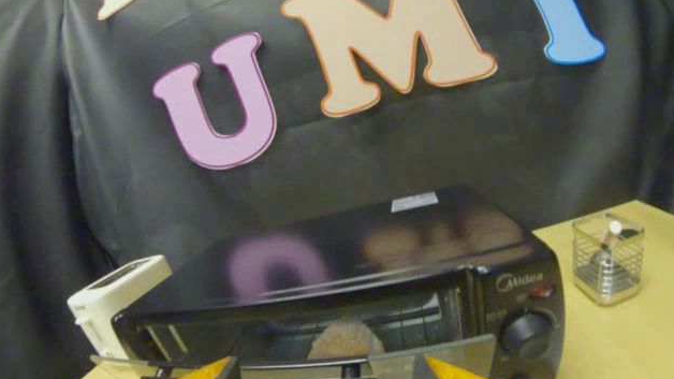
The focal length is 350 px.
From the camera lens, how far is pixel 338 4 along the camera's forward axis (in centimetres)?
62.4

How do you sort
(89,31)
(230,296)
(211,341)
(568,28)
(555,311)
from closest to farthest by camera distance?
1. (555,311)
2. (230,296)
3. (211,341)
4. (568,28)
5. (89,31)

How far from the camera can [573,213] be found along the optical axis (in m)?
0.63

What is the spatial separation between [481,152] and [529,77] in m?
0.21

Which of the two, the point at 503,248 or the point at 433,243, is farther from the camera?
the point at 433,243

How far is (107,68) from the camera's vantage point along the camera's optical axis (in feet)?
2.52

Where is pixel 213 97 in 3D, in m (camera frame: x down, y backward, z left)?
(-0.241, -0.726, 0.272)

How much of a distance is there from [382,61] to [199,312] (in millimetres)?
596

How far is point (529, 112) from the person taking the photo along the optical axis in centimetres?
60.7

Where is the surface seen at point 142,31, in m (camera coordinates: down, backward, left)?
(-0.494, -0.733, 0.500)

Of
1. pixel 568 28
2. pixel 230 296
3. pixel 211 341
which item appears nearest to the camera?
pixel 230 296

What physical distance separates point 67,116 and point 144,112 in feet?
1.07

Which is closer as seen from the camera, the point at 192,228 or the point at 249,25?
the point at 249,25

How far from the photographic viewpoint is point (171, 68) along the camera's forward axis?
735 millimetres

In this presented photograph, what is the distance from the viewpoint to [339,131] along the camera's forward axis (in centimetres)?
68.4

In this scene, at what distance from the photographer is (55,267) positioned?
2.329 ft

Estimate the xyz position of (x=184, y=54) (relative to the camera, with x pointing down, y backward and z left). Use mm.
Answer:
(-377, -721, 354)

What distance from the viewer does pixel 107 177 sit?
81.1cm

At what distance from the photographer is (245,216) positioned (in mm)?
764

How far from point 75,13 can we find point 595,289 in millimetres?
1493

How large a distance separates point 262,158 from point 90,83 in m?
0.62

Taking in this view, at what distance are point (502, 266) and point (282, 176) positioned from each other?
593 mm

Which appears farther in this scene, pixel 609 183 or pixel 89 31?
pixel 89 31
